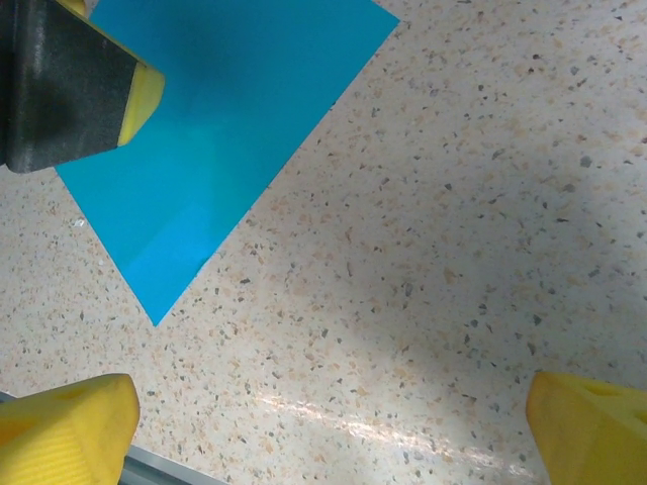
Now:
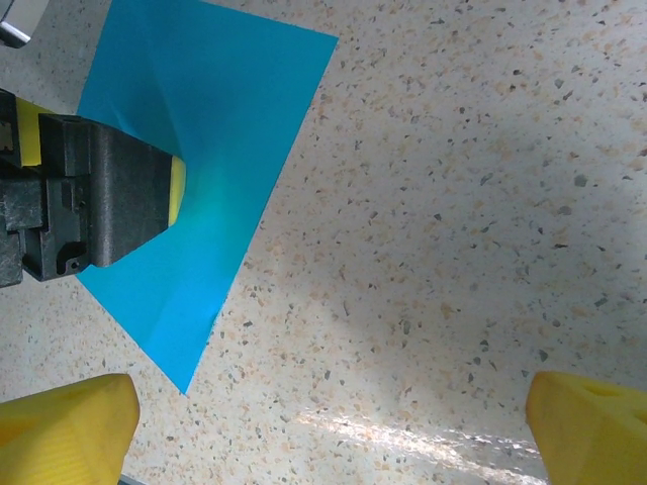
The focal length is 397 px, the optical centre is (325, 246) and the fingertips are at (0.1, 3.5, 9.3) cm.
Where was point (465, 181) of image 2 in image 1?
[478, 154]
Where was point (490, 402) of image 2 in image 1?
[483, 362]
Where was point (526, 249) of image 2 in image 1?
[530, 221]
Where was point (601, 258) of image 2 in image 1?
[597, 233]
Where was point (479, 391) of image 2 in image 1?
[474, 351]
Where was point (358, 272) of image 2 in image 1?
[364, 235]
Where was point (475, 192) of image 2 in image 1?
[487, 165]
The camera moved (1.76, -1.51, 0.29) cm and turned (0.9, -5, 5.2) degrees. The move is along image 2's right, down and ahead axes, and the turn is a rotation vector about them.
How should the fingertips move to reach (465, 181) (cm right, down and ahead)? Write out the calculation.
In image 1: (478, 154)
Lens distortion: small
Corrected for the turn = (478, 154) rotated by (-0.9, 5, -5.2) degrees = (509, 142)
Parallax in x = 509 − 465 = 44 px
Pixels from centre = 509 − 325 = 184 px
Depth = (focal length × move right − pixels from centre × move ahead) ÷ parallax = (397 × 1.76 − 184 × 0.29) ÷ 44 = (698.72 − 53.36) ÷ 44 = 645.36 ÷ 44 = 14.7 cm
Right of the camera = (x − centre x) × depth ÷ focal length = (465 − 325) × 14.7 ÷ 397 = 5.2 cm
Down from the camera = (y − centre y) × depth ÷ focal length = (181 − 246) × 14.7 ÷ 397 = -2.4 cm
From the fingertips = (right, down, depth) − fingertips = (5.2, -2.4, 14.7) − (0.1, 3.5, 9.3) = (5.1, -5.9, 5.4) cm
Between the fingers? no
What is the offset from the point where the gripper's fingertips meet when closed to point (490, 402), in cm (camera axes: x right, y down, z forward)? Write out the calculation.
In image 1: (483, 362)
Lens distortion: small
Corrected for the turn = (483, 362) rotated by (-0.9, 5, -5.2) degrees = (536, 357)
Parallax in x = 536 − 490 = 46 px
Pixels from centre = 536 − 325 = 211 px
Depth = (focal length × move right − pixels from centre × move ahead) ÷ parallax = (397 × 1.76 − 211 × 0.29) ÷ 46 = (698.72 − 61.19) ÷ 46 = 637.53 ÷ 46 = 13.9 cm
Right of the camera = (x − centre x) × depth ÷ focal length = (490 − 325) × 13.9 ÷ 397 = 5.8 cm
Down from the camera = (y − centre y) × depth ÷ focal length = (402 − 246) × 13.9 ÷ 397 = 5.5 cm
From the fingertips = (right, down, depth) − fingertips = (5.8, 5.5, 13.9) − (0.1, 3.5, 9.3) = (5.7, 2.0, 4.6) cm
Between the fingers? no
